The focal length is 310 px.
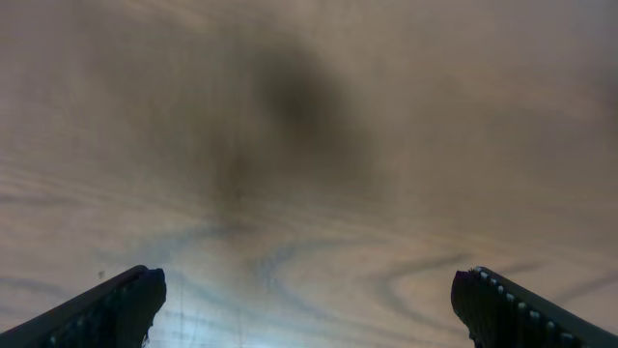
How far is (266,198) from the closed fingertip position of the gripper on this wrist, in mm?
197

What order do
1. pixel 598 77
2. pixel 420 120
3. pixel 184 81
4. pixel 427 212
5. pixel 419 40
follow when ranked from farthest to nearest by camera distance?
pixel 598 77
pixel 419 40
pixel 420 120
pixel 427 212
pixel 184 81

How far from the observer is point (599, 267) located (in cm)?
34.5

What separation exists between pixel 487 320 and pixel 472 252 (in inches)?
10.37

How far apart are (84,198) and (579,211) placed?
0.505 meters

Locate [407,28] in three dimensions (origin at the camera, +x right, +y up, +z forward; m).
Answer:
(0.112, 0.168, 0.360)

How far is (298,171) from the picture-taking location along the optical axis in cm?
29.9

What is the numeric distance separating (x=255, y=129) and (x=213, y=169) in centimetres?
5.4

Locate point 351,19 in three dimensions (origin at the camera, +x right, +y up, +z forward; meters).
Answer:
(0.044, 0.171, 0.346)

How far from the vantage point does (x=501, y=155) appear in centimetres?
35.0

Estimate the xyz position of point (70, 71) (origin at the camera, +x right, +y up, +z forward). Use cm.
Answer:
(-21.4, 9.2, 27.6)

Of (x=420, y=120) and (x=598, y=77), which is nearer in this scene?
(x=420, y=120)

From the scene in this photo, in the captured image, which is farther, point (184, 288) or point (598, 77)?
point (598, 77)

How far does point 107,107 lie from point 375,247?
0.900 feet

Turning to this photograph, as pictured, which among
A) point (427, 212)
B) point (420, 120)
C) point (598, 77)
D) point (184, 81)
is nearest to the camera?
point (184, 81)

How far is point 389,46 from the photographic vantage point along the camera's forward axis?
1.147 feet

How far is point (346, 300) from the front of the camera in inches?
11.14

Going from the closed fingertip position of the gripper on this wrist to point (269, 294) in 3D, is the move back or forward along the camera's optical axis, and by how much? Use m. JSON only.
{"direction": "forward", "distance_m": 0.176}

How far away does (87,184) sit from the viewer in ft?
0.854

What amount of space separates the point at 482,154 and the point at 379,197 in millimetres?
134

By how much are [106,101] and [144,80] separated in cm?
3.7

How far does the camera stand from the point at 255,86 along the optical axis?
308mm

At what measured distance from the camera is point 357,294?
286 millimetres

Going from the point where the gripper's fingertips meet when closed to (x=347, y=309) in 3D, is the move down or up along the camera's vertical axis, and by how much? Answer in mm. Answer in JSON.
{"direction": "down", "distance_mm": 88}

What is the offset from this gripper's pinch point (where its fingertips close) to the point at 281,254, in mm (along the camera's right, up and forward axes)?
(-25, -38, 185)

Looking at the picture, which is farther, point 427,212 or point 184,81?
point 427,212

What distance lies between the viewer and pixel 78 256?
248 mm
